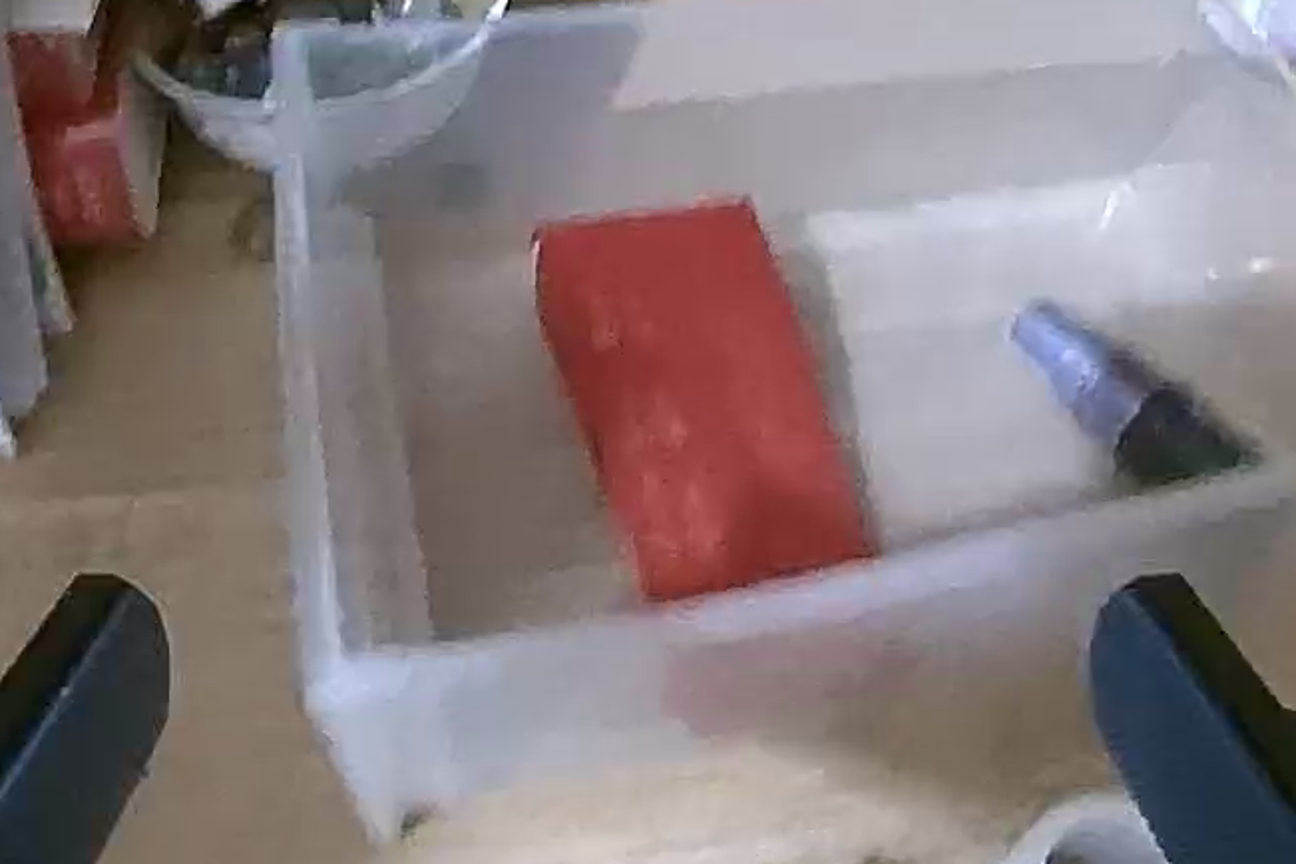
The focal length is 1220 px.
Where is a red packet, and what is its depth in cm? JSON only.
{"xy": [669, 319], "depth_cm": 27.9}
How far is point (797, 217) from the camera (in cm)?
34.1
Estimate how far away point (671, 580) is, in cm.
24.6
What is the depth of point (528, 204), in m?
0.316
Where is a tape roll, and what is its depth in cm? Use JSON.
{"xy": [1089, 831], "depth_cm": 20.3}
